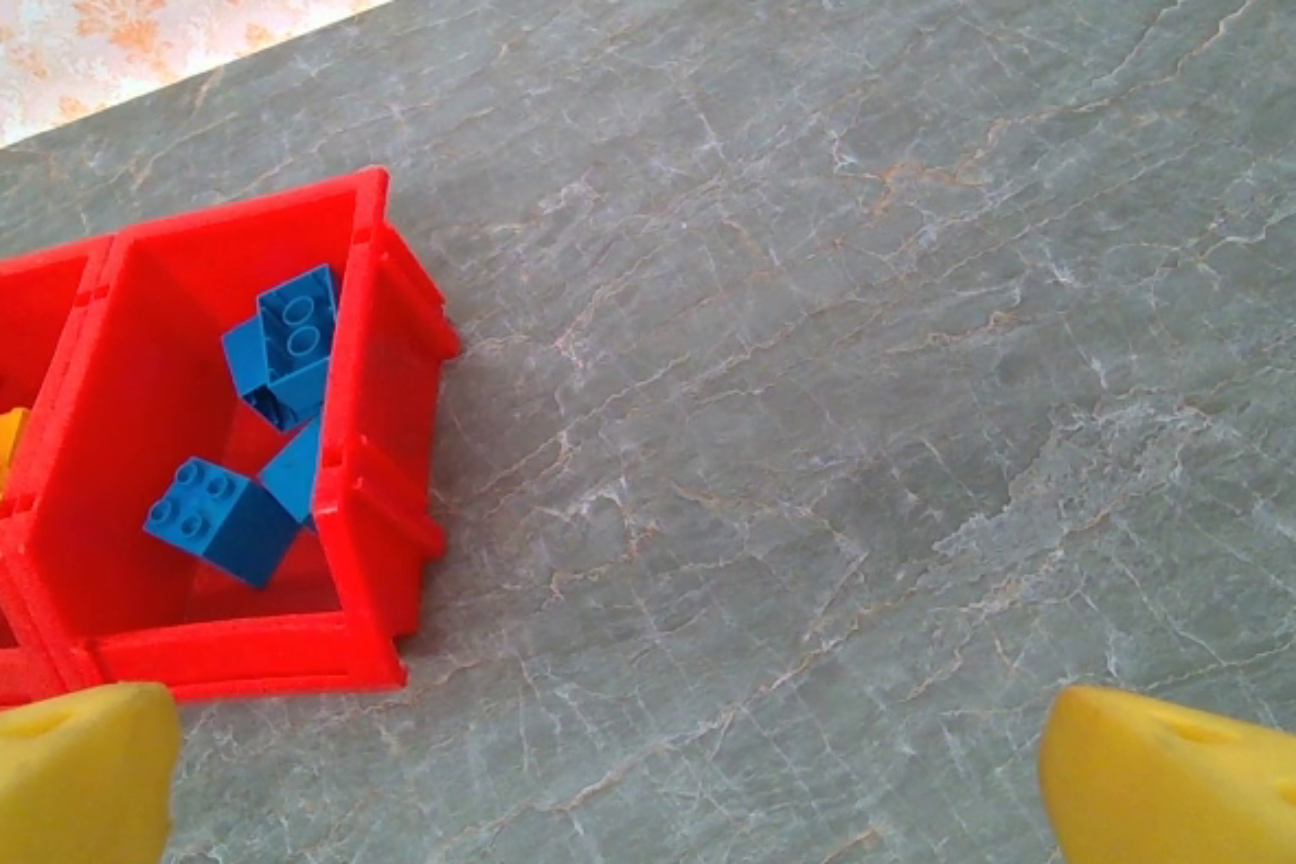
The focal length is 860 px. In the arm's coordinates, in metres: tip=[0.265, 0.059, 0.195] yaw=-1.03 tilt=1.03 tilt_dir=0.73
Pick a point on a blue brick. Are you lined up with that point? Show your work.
Blue brick: pixel (218, 516)
Spot straight below the gripper: (801, 851)
Gap right in the picture ≈ -0.188 m
Gap up in the picture ≈ 0.107 m
Picture right, in the arm's axes = (cos(yaw), sin(yaw)) = (cos(-1.03), sin(-1.03)) = (0.515, -0.857)
Picture up, in the arm's axes = (-sin(yaw), cos(yaw)) = (0.857, 0.515)
Move = gap right · picture right + gap up · picture up = -0.188 · (0.515, -0.857) + 0.107 · (0.857, 0.515) = (-0.005, 0.216) m
Goal = tip + move = (0.265, 0.059) + (-0.005, 0.216) = (0.260, 0.275) m
Distance to move = √((-0.005)² + 0.216²) = 0.216 m
Lined up (within 0.02 m)? 0.216 ≥ 0.02, so no
